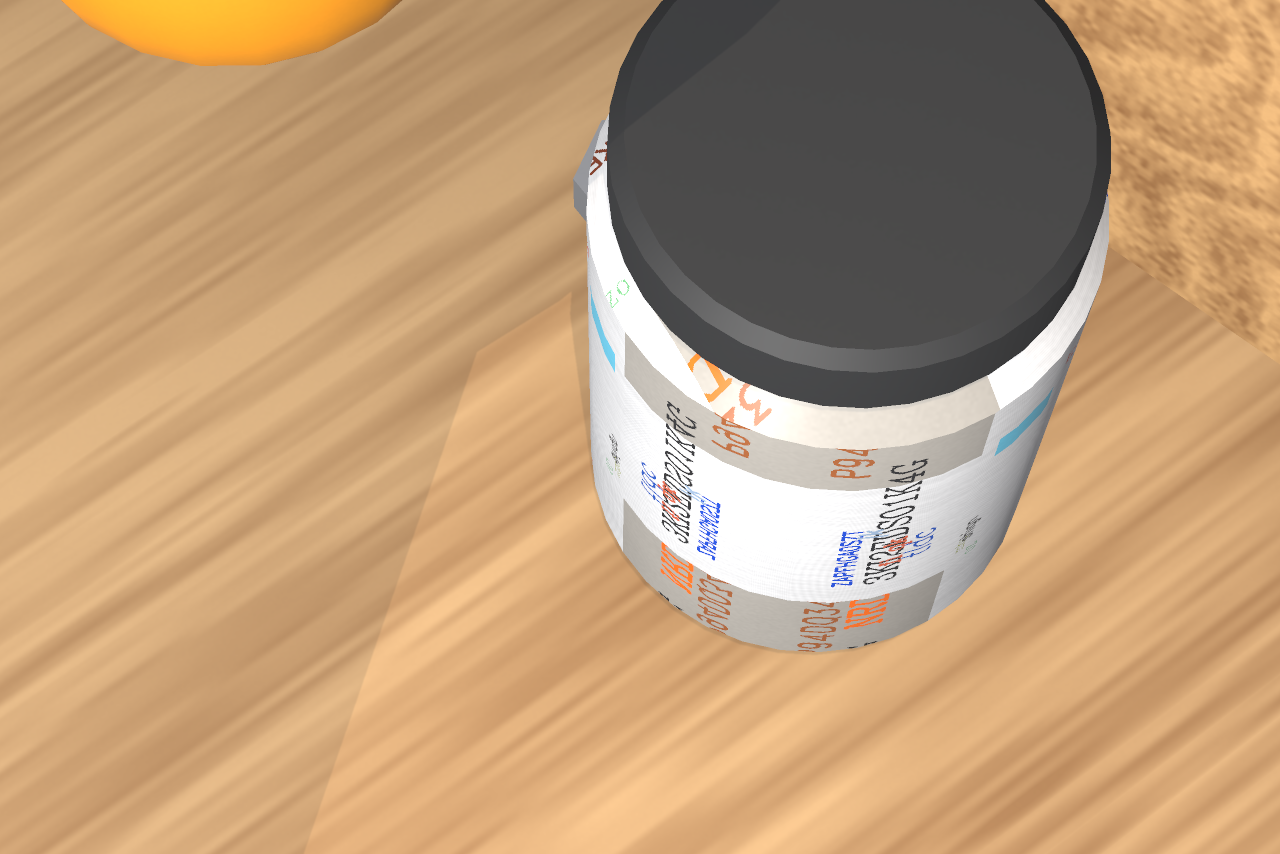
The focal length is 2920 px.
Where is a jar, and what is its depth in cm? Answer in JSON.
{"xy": [835, 300], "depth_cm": 33.8}
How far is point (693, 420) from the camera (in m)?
0.361
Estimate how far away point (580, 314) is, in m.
0.455
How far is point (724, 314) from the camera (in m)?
0.338
